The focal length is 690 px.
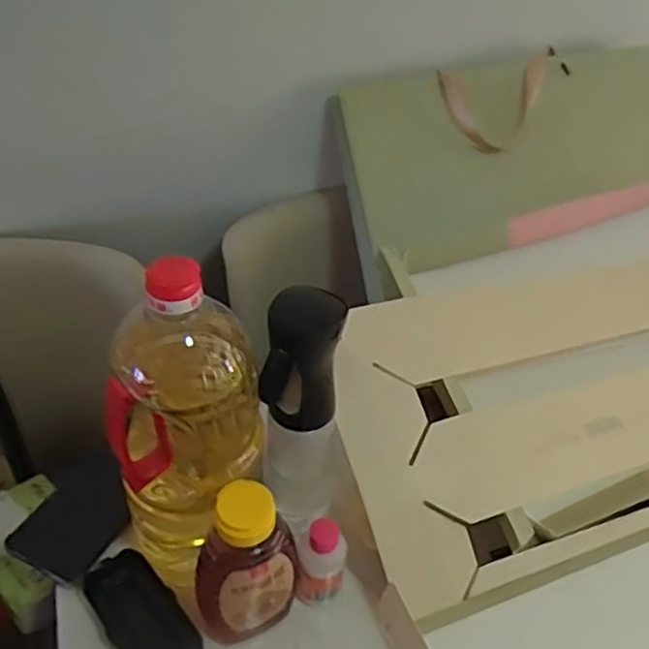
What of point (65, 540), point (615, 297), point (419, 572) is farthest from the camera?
point (615, 297)

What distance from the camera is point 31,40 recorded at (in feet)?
2.34

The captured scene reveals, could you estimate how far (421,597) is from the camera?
0.54 m

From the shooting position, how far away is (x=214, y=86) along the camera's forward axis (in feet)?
2.54

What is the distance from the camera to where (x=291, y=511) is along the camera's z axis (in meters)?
0.61

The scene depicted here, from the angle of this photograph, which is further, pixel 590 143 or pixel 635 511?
pixel 590 143

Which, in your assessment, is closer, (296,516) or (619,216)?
(296,516)

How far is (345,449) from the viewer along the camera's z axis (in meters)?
0.56

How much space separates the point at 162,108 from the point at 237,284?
233 millimetres

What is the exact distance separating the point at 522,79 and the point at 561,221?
0.701 ft

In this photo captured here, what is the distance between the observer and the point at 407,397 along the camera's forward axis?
0.57m

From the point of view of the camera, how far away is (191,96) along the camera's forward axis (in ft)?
2.63

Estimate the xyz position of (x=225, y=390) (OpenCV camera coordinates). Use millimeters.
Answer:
(-73, 49, 508)

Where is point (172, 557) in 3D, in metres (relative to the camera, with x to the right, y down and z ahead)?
(-0.125, 0.192, 0.567)

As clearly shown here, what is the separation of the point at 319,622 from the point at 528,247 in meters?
0.42

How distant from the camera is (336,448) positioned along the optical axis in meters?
0.57

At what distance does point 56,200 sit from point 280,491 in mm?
673

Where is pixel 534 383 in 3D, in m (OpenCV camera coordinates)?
(0.183, 0.051, 0.600)

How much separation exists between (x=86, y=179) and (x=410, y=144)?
0.49 metres

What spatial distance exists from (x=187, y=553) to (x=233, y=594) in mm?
89

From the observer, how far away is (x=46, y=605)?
65.4 cm

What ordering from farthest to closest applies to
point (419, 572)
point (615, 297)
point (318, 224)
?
point (318, 224) > point (615, 297) > point (419, 572)
